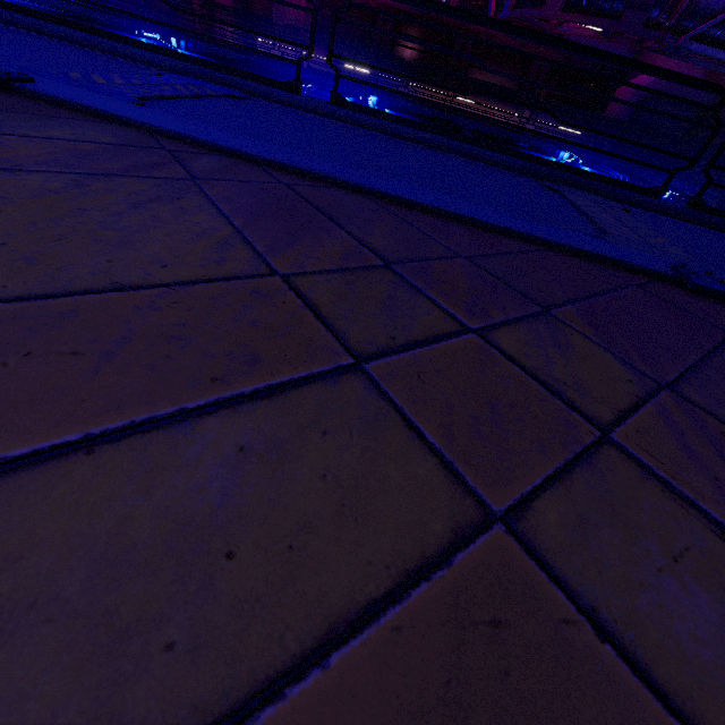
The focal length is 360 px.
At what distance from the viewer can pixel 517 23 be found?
1670 cm

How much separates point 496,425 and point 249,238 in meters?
1.02

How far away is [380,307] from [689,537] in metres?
0.87

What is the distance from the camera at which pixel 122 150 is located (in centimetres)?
170

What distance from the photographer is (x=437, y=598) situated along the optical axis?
20.3 inches

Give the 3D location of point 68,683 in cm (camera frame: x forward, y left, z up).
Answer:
(37, 30, -33)

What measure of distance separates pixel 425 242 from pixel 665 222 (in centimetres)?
471

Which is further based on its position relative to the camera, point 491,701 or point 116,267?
point 116,267

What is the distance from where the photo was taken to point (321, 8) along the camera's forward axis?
22922 millimetres

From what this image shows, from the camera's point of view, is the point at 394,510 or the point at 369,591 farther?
the point at 394,510

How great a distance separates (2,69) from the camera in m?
2.12

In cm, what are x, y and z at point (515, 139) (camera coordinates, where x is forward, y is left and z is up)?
(1456, -617, 894)

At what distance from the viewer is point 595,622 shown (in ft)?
1.77

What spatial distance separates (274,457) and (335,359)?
0.31m

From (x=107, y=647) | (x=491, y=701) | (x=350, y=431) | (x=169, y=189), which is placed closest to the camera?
(x=107, y=647)

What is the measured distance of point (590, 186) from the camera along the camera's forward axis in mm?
5012

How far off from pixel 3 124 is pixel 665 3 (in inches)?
773

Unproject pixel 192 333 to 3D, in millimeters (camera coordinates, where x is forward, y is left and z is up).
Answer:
(828, 389, 66)

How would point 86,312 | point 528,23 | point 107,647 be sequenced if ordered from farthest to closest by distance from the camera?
point 528,23
point 86,312
point 107,647

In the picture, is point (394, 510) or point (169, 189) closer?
point (394, 510)

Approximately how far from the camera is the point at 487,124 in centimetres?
1451

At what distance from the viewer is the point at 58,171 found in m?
1.35

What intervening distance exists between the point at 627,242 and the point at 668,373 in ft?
7.70
